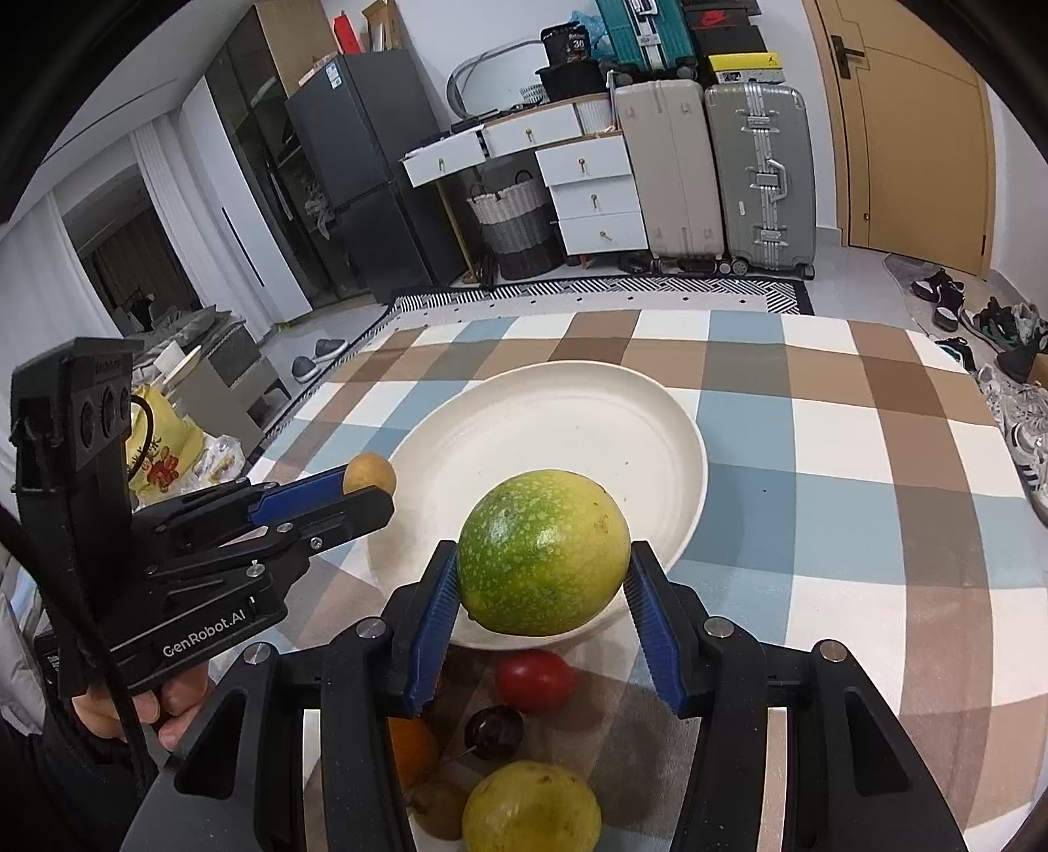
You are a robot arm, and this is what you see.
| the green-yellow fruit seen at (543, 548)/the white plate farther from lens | The white plate |
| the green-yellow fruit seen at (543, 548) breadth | 45 mm |
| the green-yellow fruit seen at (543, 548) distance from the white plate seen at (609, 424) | 173 mm |
